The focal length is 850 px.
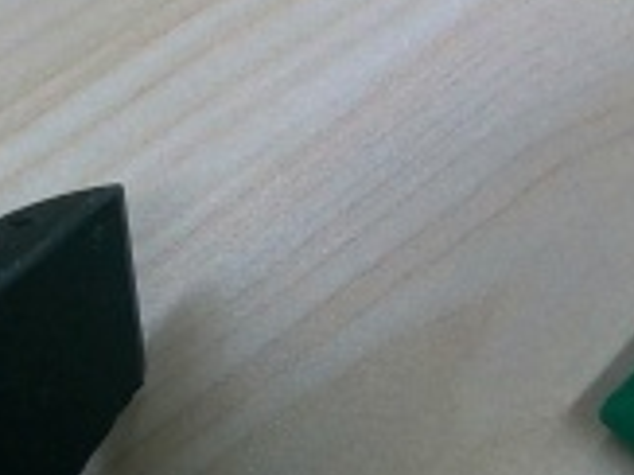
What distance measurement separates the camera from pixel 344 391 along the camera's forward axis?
0.098 meters

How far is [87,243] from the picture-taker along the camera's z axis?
0.081 metres

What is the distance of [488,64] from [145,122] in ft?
0.151

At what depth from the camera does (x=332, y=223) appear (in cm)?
10.6

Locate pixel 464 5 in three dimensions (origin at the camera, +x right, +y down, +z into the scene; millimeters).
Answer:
(21, -33, 116)

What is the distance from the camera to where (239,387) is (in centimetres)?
10.0

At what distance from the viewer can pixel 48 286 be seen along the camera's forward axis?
0.076 meters

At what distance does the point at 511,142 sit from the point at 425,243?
1.8 cm

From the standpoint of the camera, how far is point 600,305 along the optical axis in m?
0.097

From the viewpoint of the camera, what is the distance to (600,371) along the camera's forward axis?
0.094m

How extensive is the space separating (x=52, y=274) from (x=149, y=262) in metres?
0.031

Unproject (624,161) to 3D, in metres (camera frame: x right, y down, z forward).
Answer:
(0.039, -0.010, 0.104)

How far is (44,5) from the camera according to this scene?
0.126m

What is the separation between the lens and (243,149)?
0.112 metres

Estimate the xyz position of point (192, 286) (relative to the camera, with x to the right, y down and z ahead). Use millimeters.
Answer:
(-14, 6, 106)

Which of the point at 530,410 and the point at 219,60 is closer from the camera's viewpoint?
the point at 530,410

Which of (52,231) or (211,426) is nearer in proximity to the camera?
(52,231)

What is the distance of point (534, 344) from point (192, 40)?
6.2 centimetres

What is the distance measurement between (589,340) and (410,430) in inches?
0.90
